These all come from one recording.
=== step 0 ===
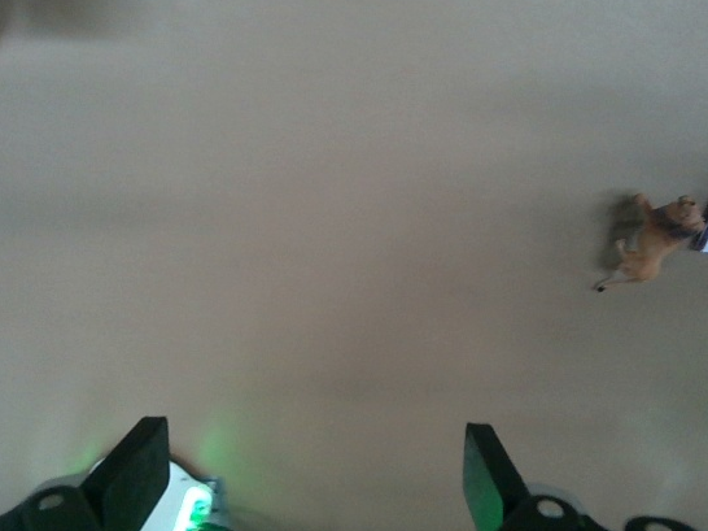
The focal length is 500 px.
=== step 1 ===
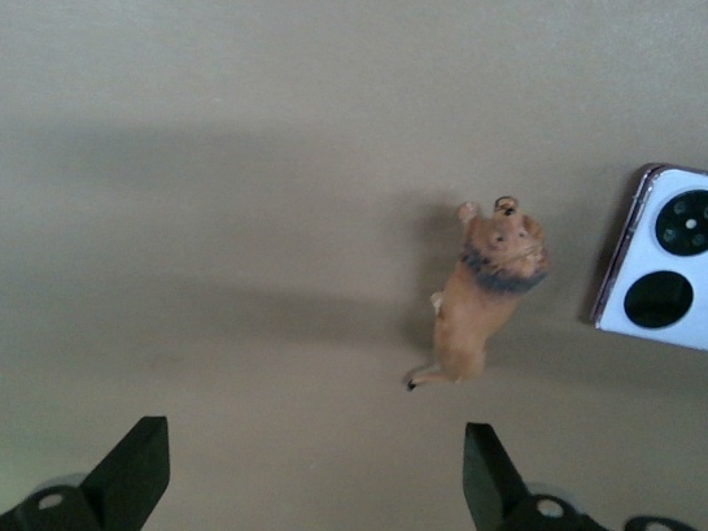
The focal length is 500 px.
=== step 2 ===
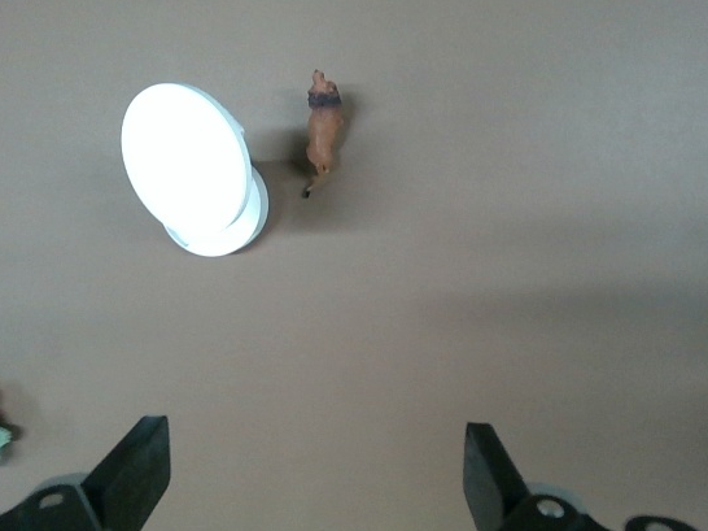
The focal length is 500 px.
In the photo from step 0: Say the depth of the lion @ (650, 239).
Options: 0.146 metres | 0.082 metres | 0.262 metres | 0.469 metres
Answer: 0.469 metres
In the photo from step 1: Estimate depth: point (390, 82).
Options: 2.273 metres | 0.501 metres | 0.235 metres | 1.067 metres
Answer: 0.235 metres
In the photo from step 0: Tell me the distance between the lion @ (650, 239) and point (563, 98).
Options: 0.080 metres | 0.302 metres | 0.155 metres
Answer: 0.155 metres
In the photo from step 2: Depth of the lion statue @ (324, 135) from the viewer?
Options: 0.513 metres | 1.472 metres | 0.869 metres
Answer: 0.513 metres
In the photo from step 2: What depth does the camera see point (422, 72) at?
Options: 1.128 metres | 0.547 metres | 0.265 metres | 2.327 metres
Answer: 0.547 metres
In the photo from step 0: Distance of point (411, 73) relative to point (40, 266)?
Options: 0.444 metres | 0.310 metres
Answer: 0.444 metres
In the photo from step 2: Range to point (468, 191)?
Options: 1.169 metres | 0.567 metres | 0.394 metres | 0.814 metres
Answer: 0.567 metres
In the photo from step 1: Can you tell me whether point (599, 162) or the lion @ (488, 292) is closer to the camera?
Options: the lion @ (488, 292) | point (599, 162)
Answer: the lion @ (488, 292)
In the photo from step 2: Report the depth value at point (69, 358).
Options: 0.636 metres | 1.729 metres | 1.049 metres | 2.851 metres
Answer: 0.636 metres
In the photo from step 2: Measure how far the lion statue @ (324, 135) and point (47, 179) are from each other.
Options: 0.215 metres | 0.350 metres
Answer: 0.350 metres
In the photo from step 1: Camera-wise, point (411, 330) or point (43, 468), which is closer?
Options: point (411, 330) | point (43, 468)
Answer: point (411, 330)
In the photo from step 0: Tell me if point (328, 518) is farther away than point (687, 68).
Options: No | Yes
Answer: Yes
